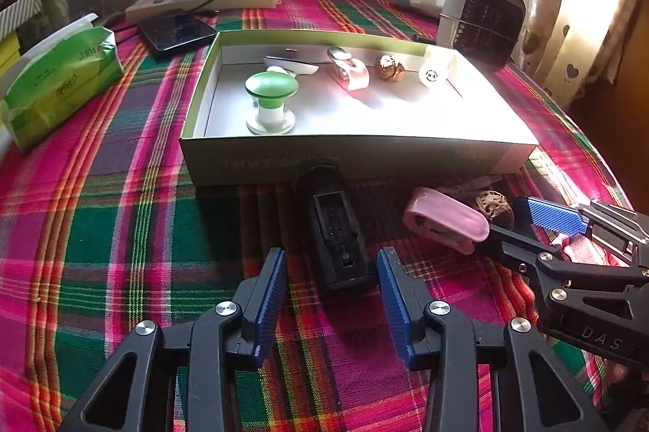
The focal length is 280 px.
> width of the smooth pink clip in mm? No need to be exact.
It's about 24 mm across.
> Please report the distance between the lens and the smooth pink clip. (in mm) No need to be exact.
132 mm from the camera.
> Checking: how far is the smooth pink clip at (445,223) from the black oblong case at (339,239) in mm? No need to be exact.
About 56 mm.
